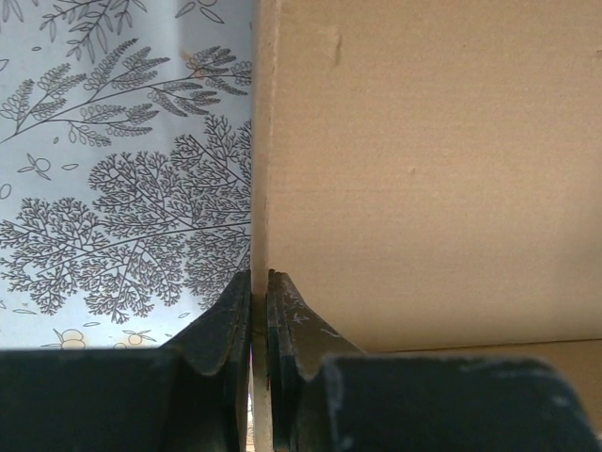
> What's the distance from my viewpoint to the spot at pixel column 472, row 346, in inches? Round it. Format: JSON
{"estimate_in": 9}
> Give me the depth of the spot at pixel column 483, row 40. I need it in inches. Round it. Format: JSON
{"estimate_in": 7}
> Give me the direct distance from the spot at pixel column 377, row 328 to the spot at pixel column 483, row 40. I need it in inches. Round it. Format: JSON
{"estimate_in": 5}
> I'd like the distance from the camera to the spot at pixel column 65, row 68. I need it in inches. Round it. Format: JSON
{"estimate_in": 6}
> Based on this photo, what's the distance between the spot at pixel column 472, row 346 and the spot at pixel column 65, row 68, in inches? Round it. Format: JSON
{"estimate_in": 9}
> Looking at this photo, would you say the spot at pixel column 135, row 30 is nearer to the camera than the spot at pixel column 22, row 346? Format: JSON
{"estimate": true}
